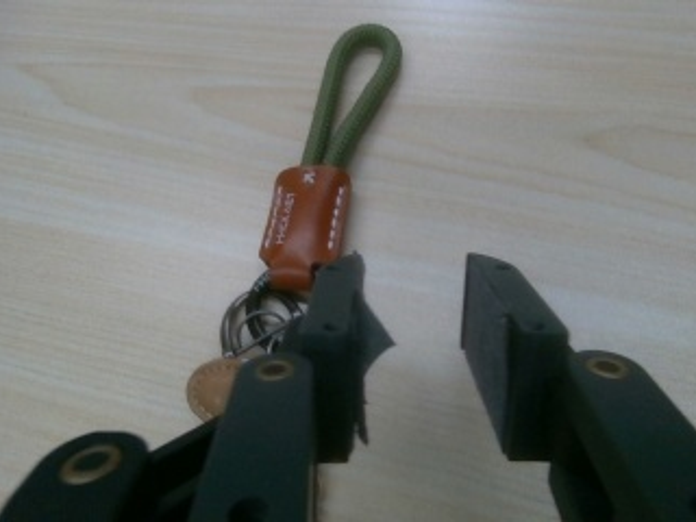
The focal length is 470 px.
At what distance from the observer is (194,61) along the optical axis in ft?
0.63

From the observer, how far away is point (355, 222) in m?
0.15

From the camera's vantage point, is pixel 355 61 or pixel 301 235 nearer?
pixel 301 235

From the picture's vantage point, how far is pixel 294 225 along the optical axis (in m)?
0.14

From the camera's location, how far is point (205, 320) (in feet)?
0.49

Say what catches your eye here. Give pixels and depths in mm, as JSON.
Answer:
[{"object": "keychain", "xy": [307, 214], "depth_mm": 145}]

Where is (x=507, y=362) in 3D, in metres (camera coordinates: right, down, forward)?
(0.025, 0.016, 0.073)

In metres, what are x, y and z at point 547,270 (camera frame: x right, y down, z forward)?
(0.059, 0.003, 0.138)

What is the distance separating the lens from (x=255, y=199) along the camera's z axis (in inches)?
6.44

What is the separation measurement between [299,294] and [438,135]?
72mm

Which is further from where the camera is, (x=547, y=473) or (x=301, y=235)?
(x=301, y=235)

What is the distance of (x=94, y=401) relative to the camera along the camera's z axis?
0.479ft

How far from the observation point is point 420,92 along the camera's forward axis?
169 mm

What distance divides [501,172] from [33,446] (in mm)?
166

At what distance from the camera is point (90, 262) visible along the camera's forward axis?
0.17m

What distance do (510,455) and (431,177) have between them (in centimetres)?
10.0

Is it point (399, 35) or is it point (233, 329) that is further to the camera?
point (399, 35)

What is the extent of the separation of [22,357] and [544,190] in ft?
0.57
